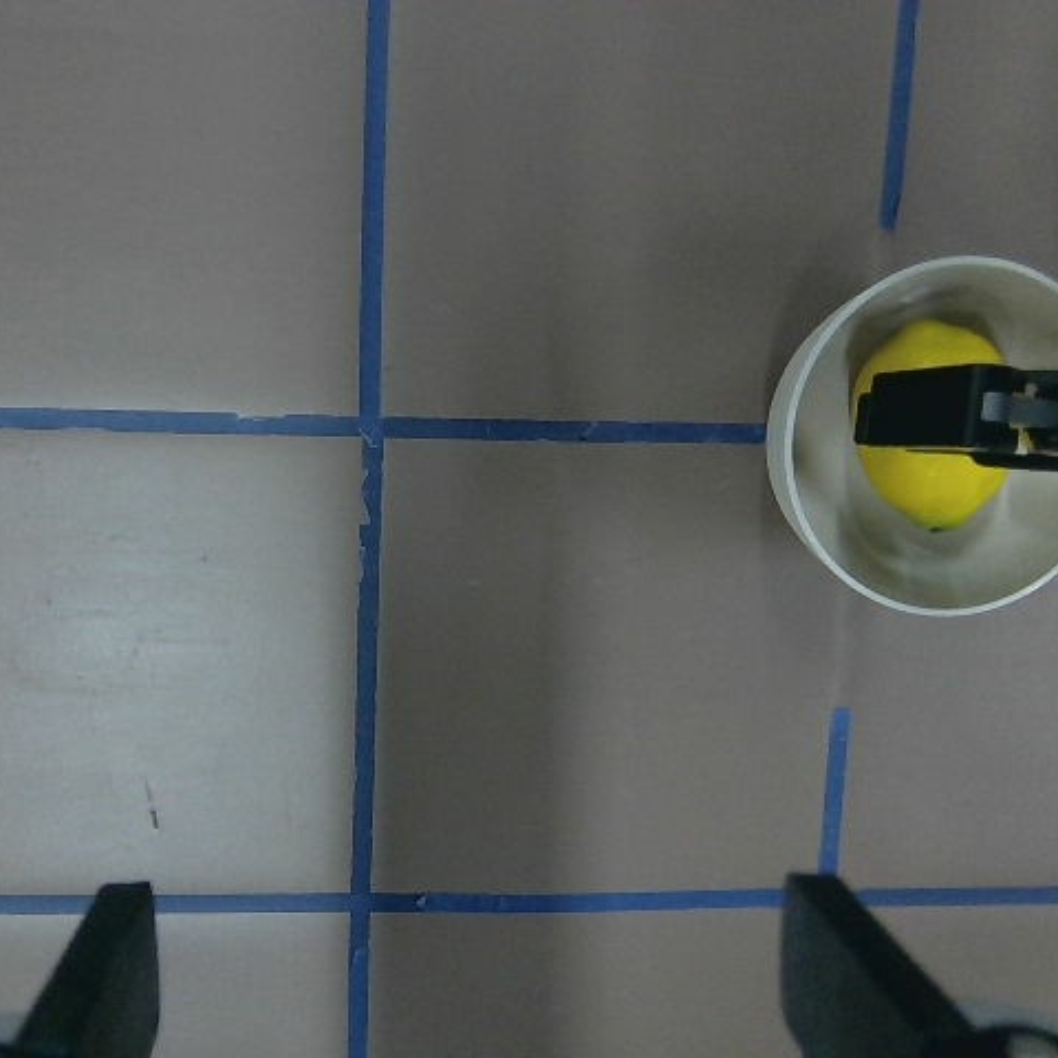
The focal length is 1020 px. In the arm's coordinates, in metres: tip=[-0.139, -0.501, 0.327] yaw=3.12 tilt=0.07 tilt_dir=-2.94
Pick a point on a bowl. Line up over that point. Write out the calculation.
Bowl: at (926, 580)
Spot straight below the gripper: (369, 585)
Offset right in the image ≈ 0.254 m
Offset up in the image ≈ 0.000 m
Image right, in the arm's axes = (cos(yaw), sin(yaw)) = (cos(3.12), sin(3.12)) = (-1.000, 0.022)
Image up, in the arm's axes = (-sin(yaw), cos(yaw)) = (-0.022, -1.000)
Move = offset right * image right + offset up * image up = 0.254 * (-1.000, 0.022) + 0.000 * (-0.022, -1.000) = (-0.254, 0.006) m
Goal = tip + move = (-0.139, -0.501) + (-0.254, 0.006) = (-0.393, -0.495) m
Distance to move = sqrt((-0.254)^2 + 0.006^2) = 0.254 m
Lined up before the move (within 0.02 m)? 0.254 >= 0.02, so no
